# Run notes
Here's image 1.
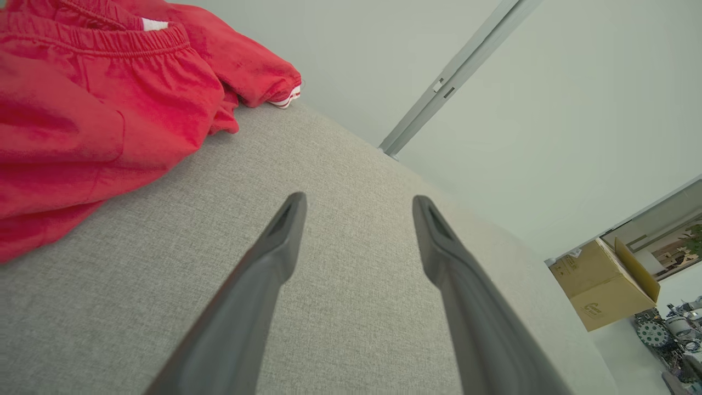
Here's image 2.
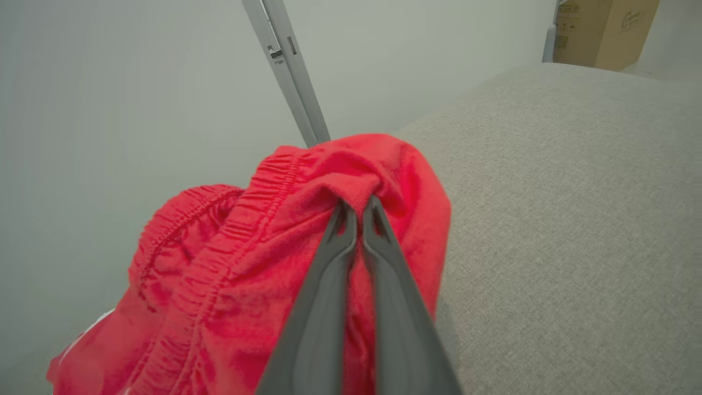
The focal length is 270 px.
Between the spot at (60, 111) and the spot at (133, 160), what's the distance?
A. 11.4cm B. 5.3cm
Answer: A. 11.4cm
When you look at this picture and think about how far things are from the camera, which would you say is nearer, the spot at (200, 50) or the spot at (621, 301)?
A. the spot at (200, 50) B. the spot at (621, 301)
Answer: B. the spot at (621, 301)
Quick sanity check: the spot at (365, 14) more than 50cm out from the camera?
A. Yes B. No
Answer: A. Yes
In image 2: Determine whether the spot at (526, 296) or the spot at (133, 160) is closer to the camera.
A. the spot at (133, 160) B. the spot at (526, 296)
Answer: B. the spot at (526, 296)
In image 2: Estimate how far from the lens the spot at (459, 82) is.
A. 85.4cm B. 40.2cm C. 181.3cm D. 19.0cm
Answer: A. 85.4cm
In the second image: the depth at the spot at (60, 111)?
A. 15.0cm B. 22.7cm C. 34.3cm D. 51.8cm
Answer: C. 34.3cm
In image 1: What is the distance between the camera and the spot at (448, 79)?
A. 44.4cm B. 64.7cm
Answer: B. 64.7cm
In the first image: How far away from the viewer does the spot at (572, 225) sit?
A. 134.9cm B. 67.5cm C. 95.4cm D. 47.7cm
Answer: C. 95.4cm
